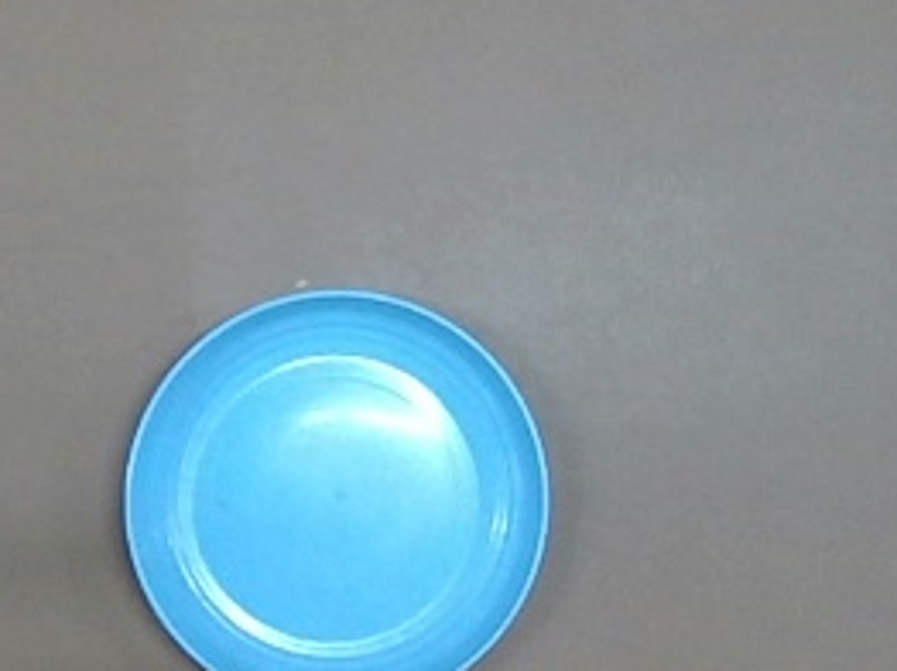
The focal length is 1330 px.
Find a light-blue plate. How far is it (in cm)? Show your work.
Location: (333, 470)
Opposite edges: (128, 501), (546, 501)
Span in the image = 546 - 128 = 418 px
Physical span ≈ 19.5 cm
Distance from the camera = focal length · physical span / span in the image = 1330 · 19.5 / 418 = 62.0 cm
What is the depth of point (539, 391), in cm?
64.1
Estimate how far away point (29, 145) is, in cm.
62.8
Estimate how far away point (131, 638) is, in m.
0.638
